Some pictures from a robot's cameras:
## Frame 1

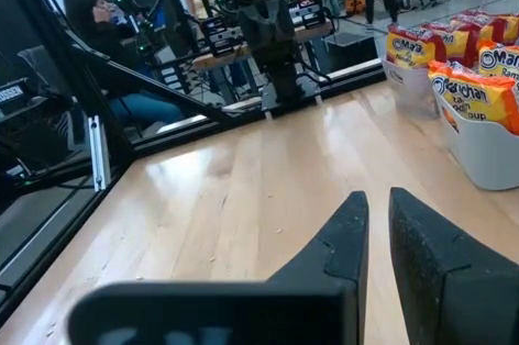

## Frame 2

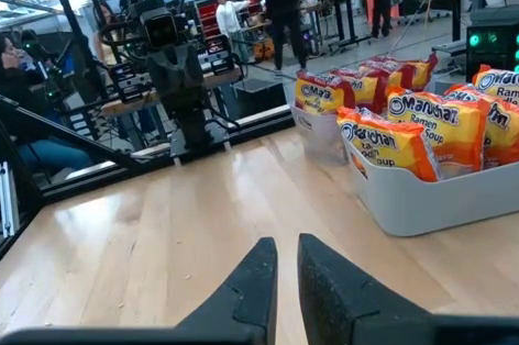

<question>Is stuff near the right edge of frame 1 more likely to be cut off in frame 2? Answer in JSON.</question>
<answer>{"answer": "no"}</answer>
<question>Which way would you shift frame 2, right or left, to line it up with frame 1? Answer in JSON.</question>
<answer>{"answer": "right"}</answer>
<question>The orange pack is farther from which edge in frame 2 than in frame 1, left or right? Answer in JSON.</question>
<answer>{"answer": "right"}</answer>
